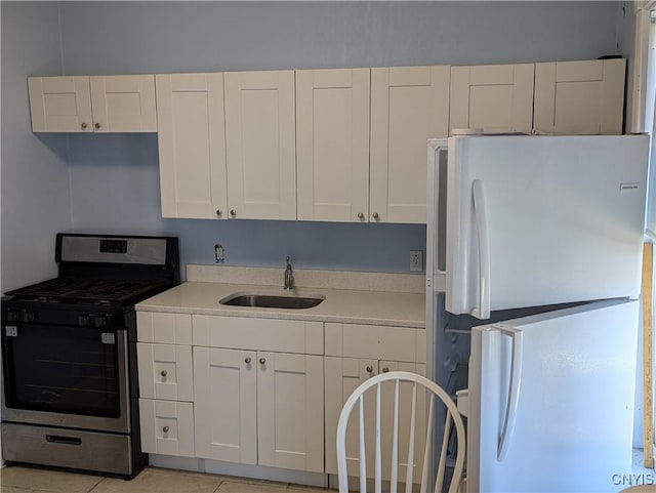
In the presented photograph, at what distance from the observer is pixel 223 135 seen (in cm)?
329

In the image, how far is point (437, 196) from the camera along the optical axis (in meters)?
2.40

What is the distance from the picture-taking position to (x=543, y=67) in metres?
2.89

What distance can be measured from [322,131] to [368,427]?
139 centimetres

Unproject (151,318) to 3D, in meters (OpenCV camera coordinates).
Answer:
(-0.86, 0.35, 3.24)

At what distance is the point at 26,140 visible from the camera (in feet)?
11.5

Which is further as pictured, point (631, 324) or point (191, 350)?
point (191, 350)

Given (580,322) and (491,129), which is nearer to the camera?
(580,322)

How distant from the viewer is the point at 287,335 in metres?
3.09

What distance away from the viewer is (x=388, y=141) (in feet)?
10.1

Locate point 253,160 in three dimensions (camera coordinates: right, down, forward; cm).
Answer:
(-37, -42, 328)

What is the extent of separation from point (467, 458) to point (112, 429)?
2008 millimetres

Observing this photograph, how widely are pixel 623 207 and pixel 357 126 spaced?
1372mm

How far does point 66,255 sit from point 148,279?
500 millimetres

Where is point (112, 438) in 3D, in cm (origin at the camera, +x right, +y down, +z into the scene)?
(-106, 94, 326)

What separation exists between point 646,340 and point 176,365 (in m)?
2.08

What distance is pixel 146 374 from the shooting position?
328 cm

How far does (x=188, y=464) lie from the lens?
3389 millimetres

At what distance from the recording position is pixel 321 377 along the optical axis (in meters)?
3.06

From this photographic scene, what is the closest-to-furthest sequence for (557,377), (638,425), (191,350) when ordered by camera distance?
(557,377) → (638,425) → (191,350)

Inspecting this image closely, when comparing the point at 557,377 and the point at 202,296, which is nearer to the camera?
the point at 557,377

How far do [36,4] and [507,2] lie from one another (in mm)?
2447

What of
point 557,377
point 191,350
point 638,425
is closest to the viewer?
point 557,377
